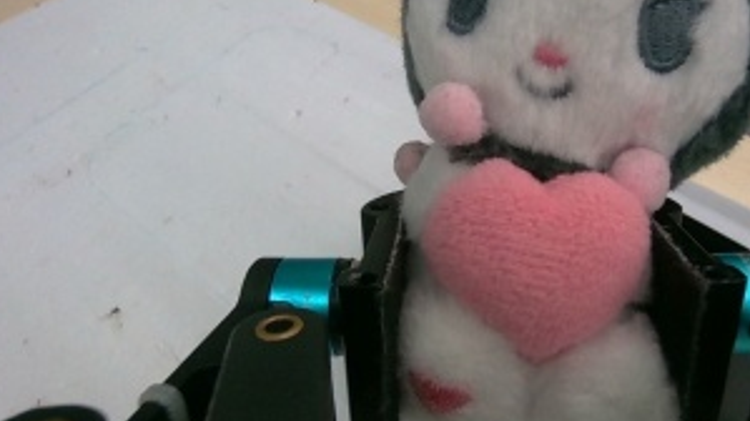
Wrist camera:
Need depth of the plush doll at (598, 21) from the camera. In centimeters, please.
7
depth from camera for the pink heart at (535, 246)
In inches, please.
3
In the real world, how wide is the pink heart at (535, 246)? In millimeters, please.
29
